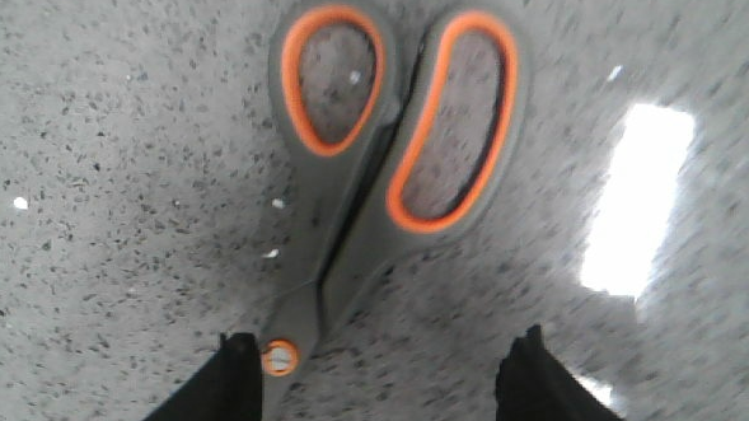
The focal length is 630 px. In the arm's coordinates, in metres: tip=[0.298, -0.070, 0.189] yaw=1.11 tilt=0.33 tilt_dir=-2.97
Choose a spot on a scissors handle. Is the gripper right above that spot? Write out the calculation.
Scissors handle: pixel (387, 233)
Going straight down, the gripper lands at: (425, 293)
Error right in the picture ≈ -0.010 m
Error up in the picture ≈ 0.018 m
Picture right, in the arm's axes = (cos(yaw), sin(yaw)) = (cos(1.11), sin(1.11)) = (0.445, 0.896)
Picture up, in the arm's axes = (-sin(yaw), cos(yaw)) = (-0.896, 0.445)
Move = error right · picture right + error up · picture up = -0.010 · (0.445, 0.896) + 0.018 · (-0.896, 0.445) = (-0.021, -0.001) m
New position = tip + move = (0.298, -0.070) + (-0.021, -0.001) = (0.277, -0.071) m
Distance to move = √((-0.021)² + (-0.001)²) = 0.021 m
Lined up (within 0.02 m)? 0.021 ≥ 0.02, so no
